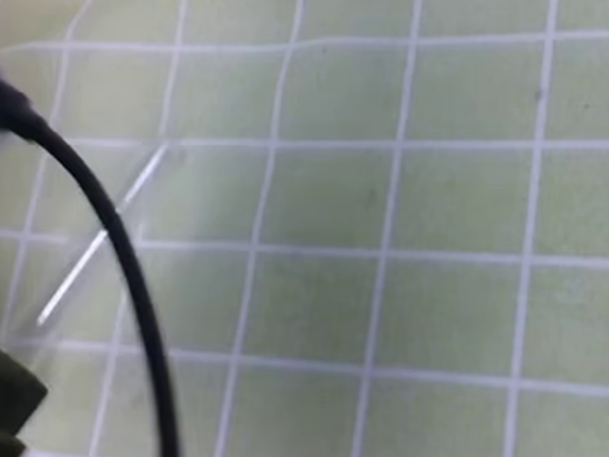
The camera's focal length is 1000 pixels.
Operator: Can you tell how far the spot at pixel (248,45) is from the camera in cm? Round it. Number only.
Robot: 38
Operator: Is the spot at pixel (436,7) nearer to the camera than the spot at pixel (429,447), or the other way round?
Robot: spot at pixel (429,447)
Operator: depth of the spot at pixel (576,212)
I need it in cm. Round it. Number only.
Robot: 31
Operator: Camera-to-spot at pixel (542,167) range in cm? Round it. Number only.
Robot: 32
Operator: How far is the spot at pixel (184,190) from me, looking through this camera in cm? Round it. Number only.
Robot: 37
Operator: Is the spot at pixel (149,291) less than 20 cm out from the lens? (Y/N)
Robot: N.
